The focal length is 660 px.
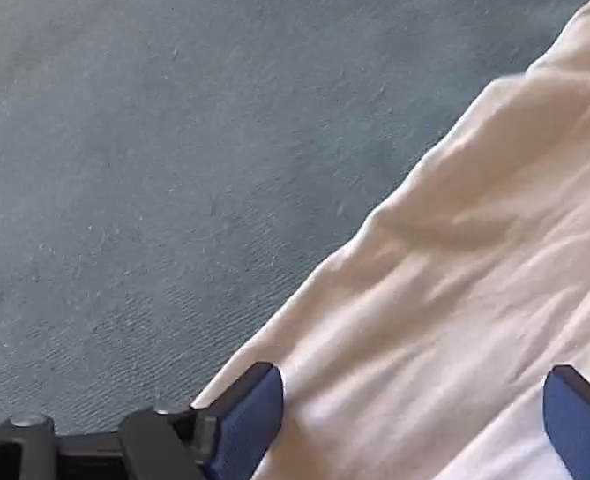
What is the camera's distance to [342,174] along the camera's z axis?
0.207m

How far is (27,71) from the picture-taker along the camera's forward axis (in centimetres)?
27.1

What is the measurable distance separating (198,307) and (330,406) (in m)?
0.051

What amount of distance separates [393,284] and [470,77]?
0.283 ft

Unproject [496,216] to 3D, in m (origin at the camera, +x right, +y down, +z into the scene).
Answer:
(0.059, -0.007, 0.187)

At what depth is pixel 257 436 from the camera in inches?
5.32

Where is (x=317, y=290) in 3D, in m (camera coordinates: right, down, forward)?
(0.006, 0.014, 0.184)

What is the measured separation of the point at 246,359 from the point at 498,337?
0.225 ft

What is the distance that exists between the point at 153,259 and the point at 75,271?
0.029 metres

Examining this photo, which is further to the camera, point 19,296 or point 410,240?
point 19,296

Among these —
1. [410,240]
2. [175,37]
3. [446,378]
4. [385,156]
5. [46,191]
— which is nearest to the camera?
[446,378]

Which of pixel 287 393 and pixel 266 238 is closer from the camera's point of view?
pixel 287 393

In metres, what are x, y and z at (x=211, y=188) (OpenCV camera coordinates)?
(-0.028, -0.017, 0.215)

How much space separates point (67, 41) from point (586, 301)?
239mm

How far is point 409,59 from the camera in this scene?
0.751 feet

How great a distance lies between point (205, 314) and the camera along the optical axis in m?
0.192

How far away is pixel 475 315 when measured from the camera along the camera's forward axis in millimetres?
172

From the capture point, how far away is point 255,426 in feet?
0.445

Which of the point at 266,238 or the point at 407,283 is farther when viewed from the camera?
the point at 266,238

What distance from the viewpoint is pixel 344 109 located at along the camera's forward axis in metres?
0.221

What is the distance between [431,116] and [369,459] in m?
0.115

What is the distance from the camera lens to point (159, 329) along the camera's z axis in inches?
7.59

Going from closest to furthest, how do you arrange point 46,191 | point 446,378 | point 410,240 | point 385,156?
point 446,378, point 410,240, point 385,156, point 46,191
